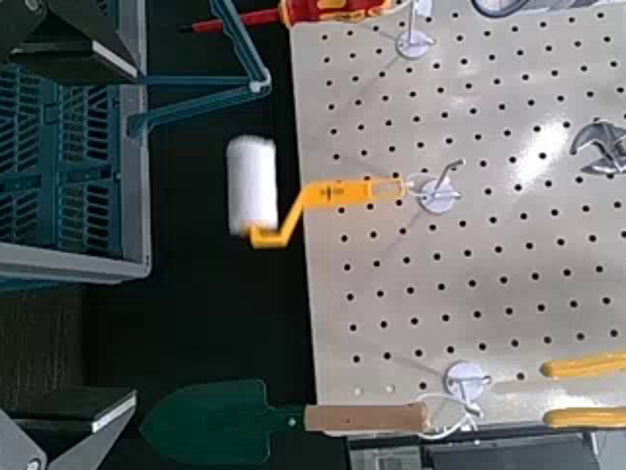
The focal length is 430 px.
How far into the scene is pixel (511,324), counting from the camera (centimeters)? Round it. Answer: 37cm
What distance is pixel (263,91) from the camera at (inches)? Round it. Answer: 14in
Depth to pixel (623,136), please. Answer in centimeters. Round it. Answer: 30cm
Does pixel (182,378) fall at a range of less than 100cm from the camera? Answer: yes
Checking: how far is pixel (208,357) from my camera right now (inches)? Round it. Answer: 17in
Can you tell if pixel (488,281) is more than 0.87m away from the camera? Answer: no
